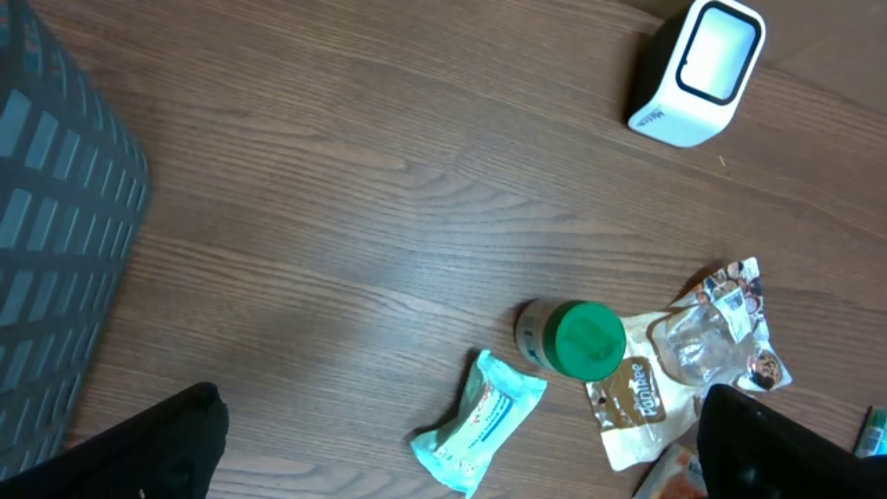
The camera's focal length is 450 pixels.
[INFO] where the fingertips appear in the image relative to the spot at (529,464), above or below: above
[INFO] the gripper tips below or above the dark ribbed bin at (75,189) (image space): below
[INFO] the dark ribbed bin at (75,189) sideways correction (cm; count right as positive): -20.9
